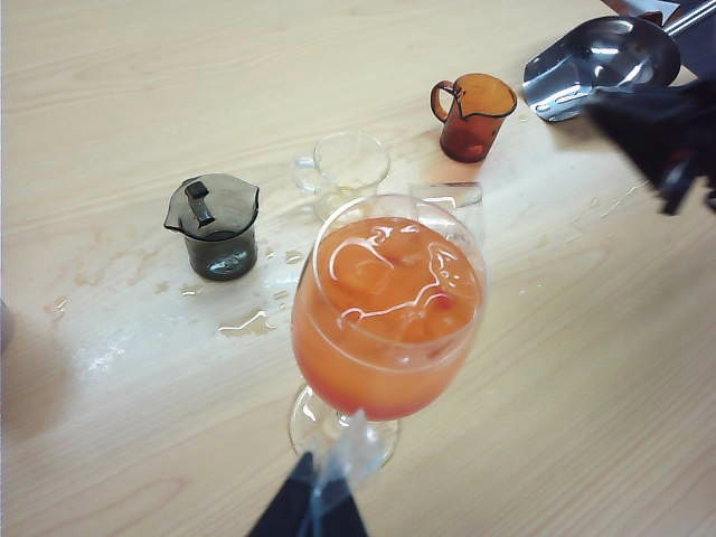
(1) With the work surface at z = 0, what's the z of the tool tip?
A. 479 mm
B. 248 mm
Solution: B
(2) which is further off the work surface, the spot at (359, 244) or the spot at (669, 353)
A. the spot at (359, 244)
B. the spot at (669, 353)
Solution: A
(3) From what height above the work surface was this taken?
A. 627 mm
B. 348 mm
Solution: B
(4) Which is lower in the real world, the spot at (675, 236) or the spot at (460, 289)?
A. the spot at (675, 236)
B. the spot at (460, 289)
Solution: A
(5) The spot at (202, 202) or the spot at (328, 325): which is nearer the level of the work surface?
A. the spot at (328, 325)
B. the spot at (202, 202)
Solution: B
